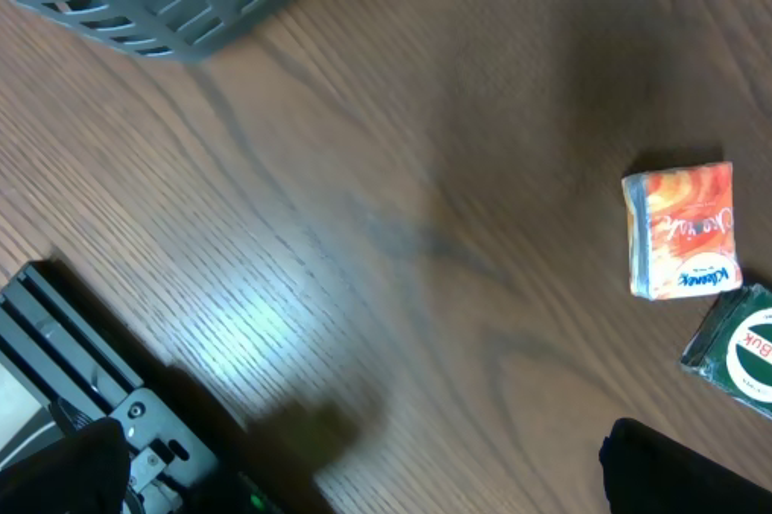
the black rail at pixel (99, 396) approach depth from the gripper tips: 0.169 m.
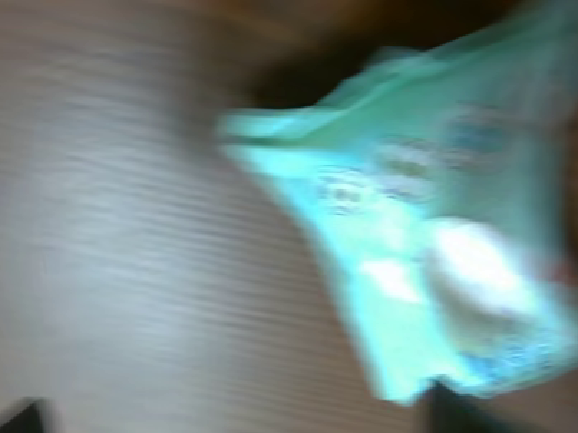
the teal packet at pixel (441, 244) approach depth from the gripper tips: 0.041 m.
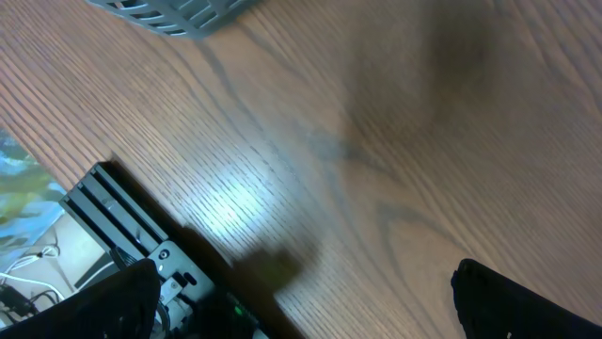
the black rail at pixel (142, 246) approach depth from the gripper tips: 0.173 m.
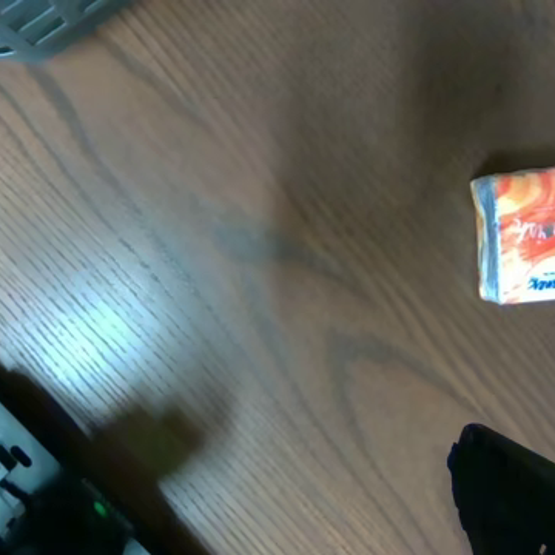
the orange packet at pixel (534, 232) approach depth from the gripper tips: 0.184 m.
